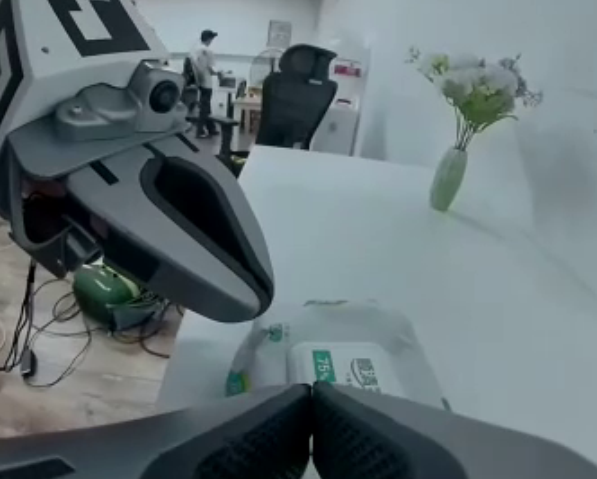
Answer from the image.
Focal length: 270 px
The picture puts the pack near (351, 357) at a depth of 163 millimetres.
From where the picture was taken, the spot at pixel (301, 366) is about 155 millimetres away.
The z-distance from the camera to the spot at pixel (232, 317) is 130 millimetres.
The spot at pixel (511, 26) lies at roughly 550 millimetres from the camera.
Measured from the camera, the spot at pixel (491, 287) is 346 millimetres away.
